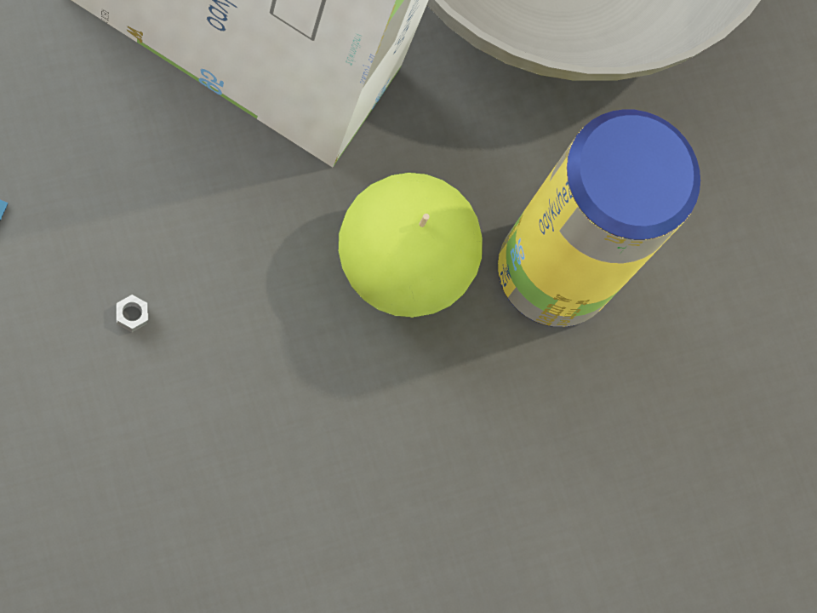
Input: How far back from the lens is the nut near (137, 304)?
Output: 82.5 centimeters.
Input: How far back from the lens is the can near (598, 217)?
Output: 73.4 centimeters.
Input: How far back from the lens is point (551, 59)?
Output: 87.2 centimeters.
